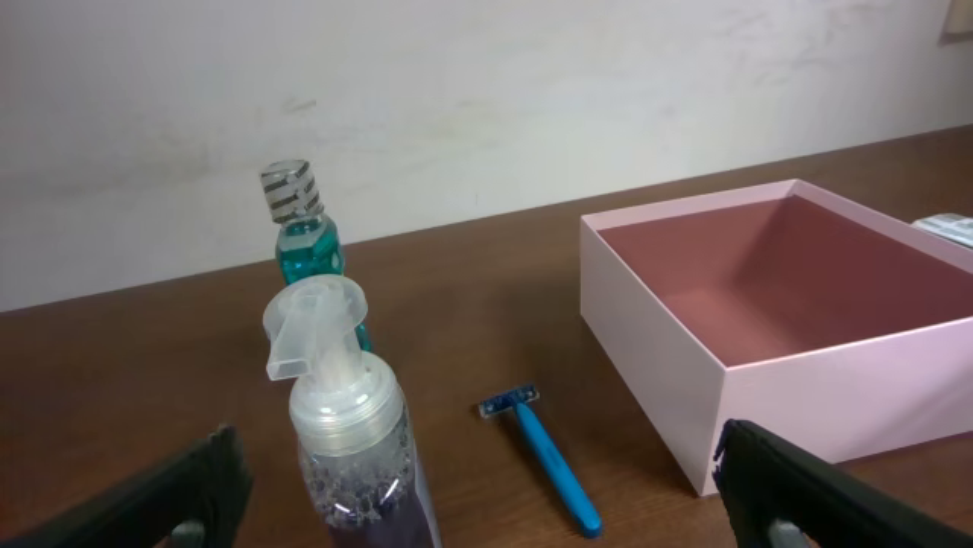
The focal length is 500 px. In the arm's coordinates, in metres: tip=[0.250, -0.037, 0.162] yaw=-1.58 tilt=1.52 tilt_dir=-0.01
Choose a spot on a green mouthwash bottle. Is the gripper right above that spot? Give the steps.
Green mouthwash bottle: pixel (309, 253)
Going straight down, the gripper lands: below the picture
Error right in the picture: about -0.115 m
Error up in the picture: about 0.206 m
Picture right, in the arm's axes = (cos(yaw), sin(yaw)) = (cos(-1.58), sin(-1.58)) = (-0.009, -1.000)
Picture up, in the arm's axes = (-sin(yaw), cos(yaw)) = (1.000, -0.009)
Move = error right * picture right + error up * picture up = -0.115 * (-0.009, -1.000) + 0.206 * (1.000, -0.009) = (0.207, 0.113) m
New position = tip + move = (0.250, -0.037) + (0.207, 0.113) = (0.457, 0.076) m
Length of the move = sqrt(0.207^2 + 0.113^2) = 0.236 m
Lined up (within 0.02 m)? 0.236 >= 0.02, so no
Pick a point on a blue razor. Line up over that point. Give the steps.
Blue razor: pixel (511, 401)
Going straight down, the gripper lands: below the picture
Error right in the picture: about 0.001 m
Error up in the picture: about 0.188 m
Picture right, in the arm's axes = (cos(yaw), sin(yaw)) = (cos(-1.58), sin(-1.58)) = (-0.009, -1.000)
Picture up, in the arm's axes = (-sin(yaw), cos(yaw)) = (1.000, -0.009)
Move = error right * picture right + error up * picture up = 0.001 * (-0.009, -1.000) + 0.188 * (1.000, -0.009) = (0.188, -0.003) m
New position = tip + move = (0.250, -0.037) + (0.188, -0.003) = (0.438, -0.040) m
Length of the move = sqrt(0.188^2 + (-0.003)^2) = 0.188 m
Lined up to begin with (within 0.02 m)? 0.188 >= 0.02, so no
